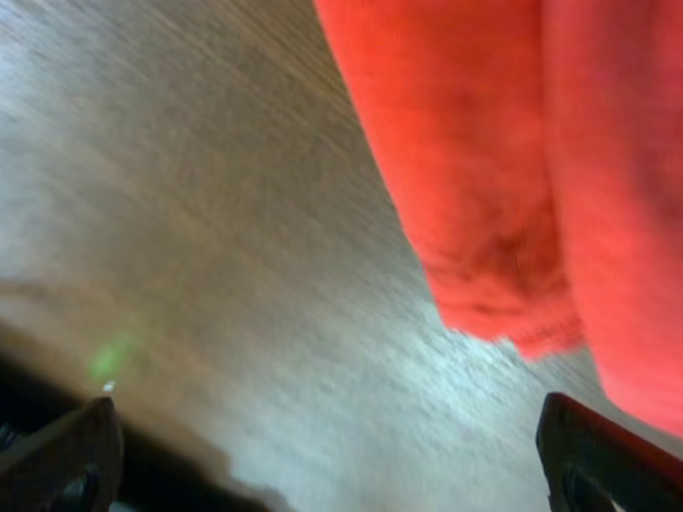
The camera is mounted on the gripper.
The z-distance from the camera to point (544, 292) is 15 cm.
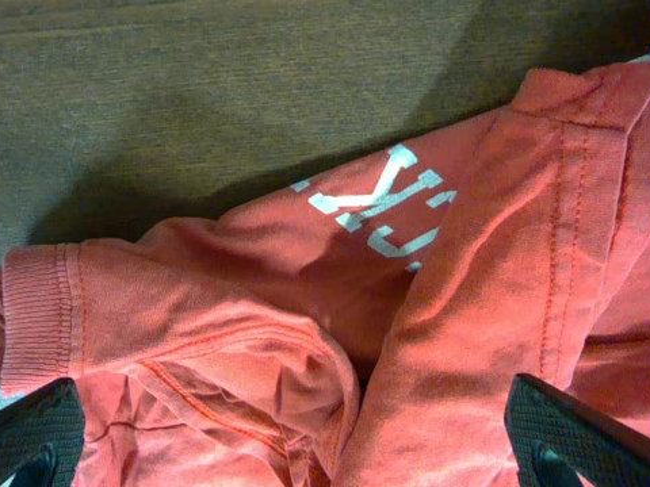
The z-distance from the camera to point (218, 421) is 20 cm.
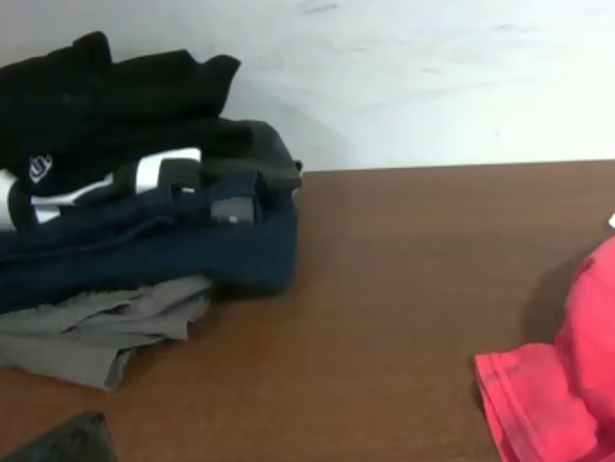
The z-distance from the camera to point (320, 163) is 63 cm.
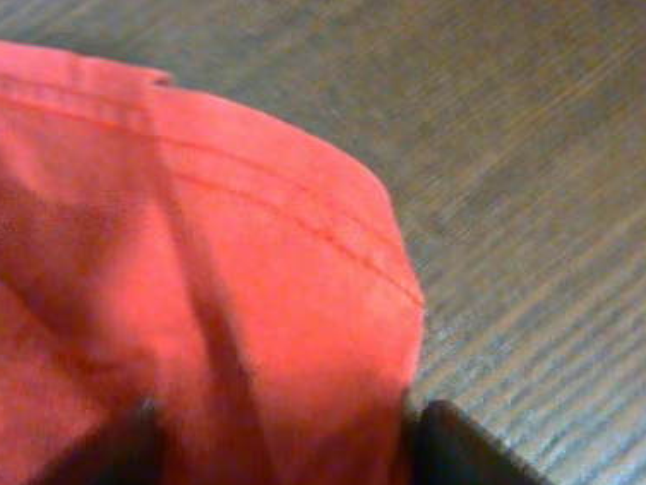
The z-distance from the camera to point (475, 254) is 11 cm.
